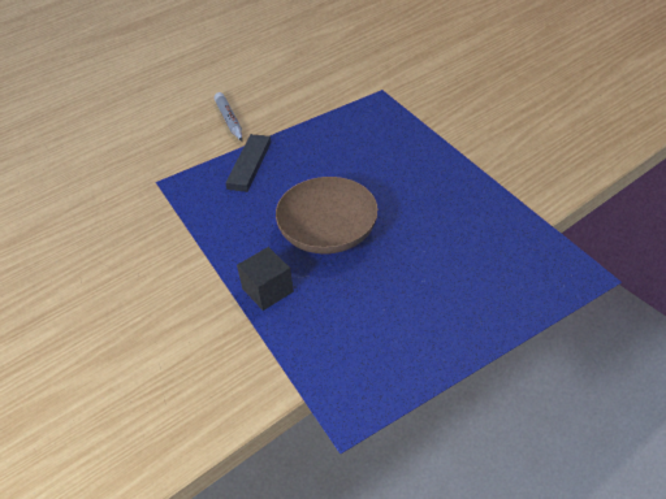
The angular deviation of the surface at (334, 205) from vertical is 58 degrees.
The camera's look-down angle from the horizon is 47 degrees.
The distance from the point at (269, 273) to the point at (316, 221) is 5 inches.
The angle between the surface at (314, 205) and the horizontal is 34 degrees.
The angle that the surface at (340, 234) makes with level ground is 0 degrees.
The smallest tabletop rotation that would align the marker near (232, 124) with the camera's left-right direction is 68 degrees.
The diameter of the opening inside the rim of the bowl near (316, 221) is 4 inches.
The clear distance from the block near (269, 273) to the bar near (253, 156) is 5 inches.
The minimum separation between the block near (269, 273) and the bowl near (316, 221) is 1 inch.
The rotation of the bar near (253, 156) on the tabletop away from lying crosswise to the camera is 77 degrees.
